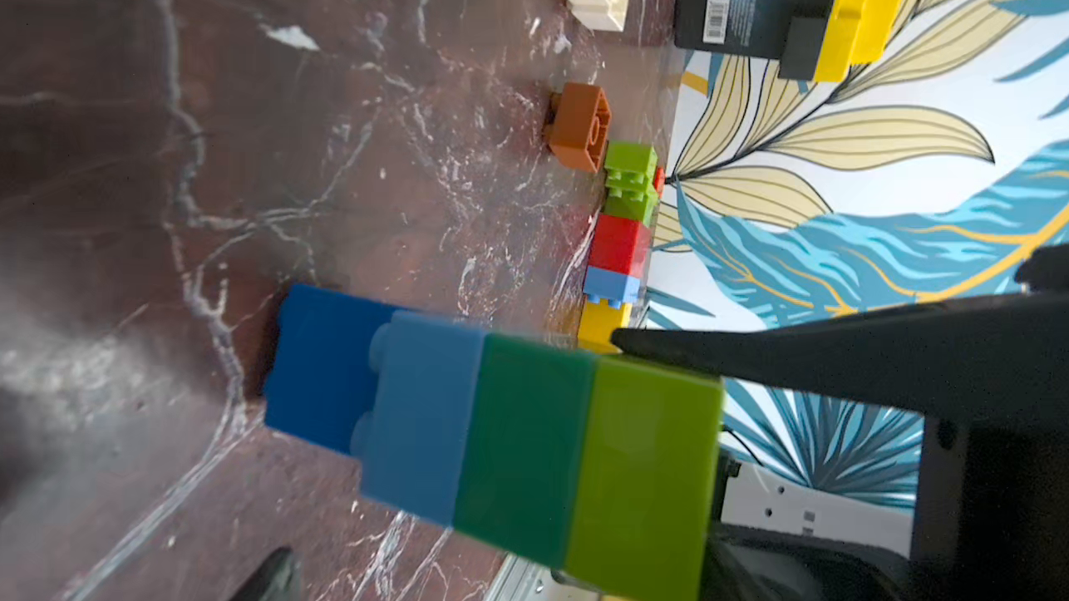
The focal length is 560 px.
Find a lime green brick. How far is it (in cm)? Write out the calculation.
Position in the image: (642, 506)
Endpoints: (579, 476), (710, 497)
Size in the image = sqrt((710 - 579)**2 + (497 - 476)**2) = 133 px
Actual size ~ 1.9 cm
Distance = focal length * actual size / size in the image = 560 * 1.9 / 133 = 8.0 cm
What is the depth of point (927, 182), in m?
0.63
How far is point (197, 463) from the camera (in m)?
0.12
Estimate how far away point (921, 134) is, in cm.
62.7
